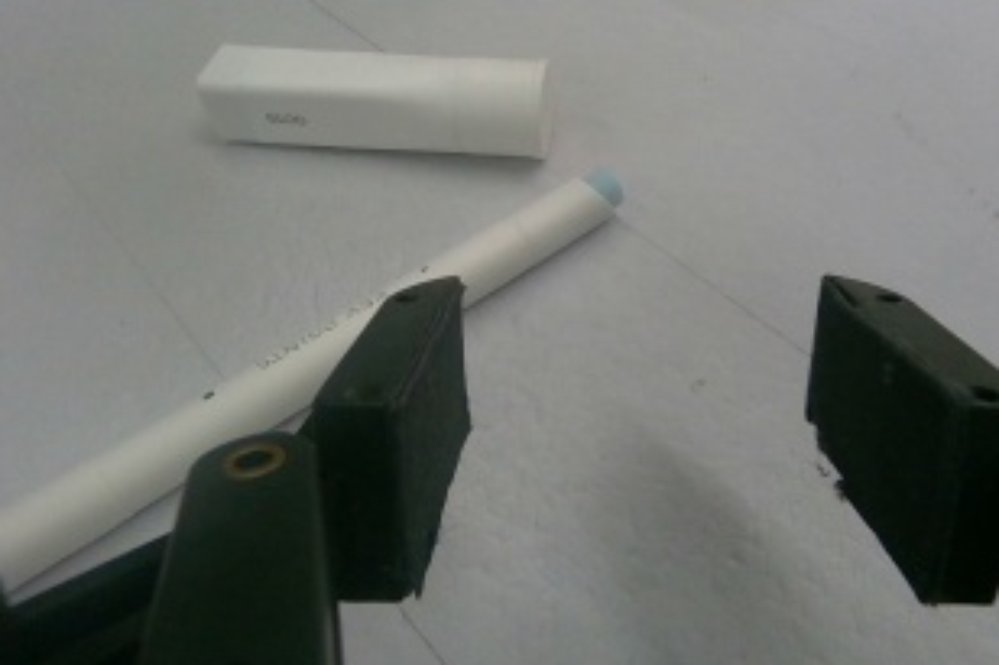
Which of the long white stick at column 111, row 484 or the white eraser at column 283, row 95 would a wiper moving upward from the image's bottom border reach sooner?
a: the long white stick
b: the white eraser
=> a
Suppose the white eraser at column 283, row 95 and the long white stick at column 111, row 484 switched positions. On which side of the white eraser at column 283, row 95 would the long white stick at column 111, row 484 then be, left or right?
a: left
b: right
=> b
In which direction, rightward or leftward from the camera, would a sideways sweep of the long white stick at column 111, row 484 bring it into contact with the white eraser at column 283, row 95?
a: rightward
b: leftward
=> a
